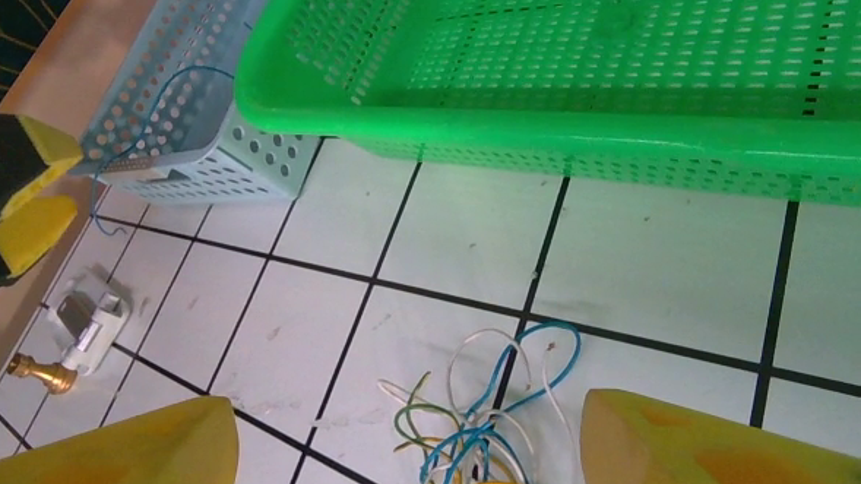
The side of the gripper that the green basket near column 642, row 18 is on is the right.
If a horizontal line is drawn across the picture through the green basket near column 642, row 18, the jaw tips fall below it.
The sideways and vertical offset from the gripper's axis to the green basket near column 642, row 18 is 5.3 inches right and 1.0 inches up.
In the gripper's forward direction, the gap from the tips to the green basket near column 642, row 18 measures 10.3 inches.
